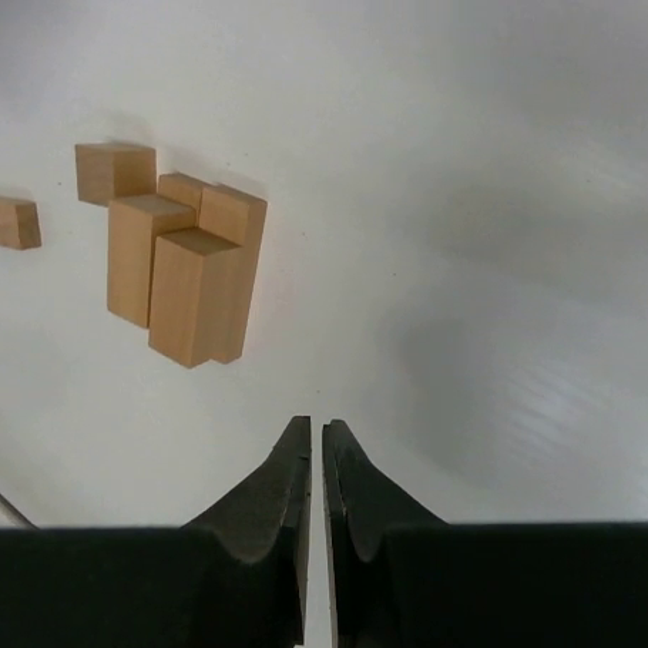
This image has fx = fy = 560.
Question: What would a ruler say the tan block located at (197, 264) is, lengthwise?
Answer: It measures roughly 5.4 cm.

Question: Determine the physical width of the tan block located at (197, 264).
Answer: My estimate is 3.1 cm.

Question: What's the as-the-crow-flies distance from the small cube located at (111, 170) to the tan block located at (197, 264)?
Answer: 6.7 cm or so.

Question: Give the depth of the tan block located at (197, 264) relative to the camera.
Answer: The camera is 21.1 cm from the tan block located at (197, 264).

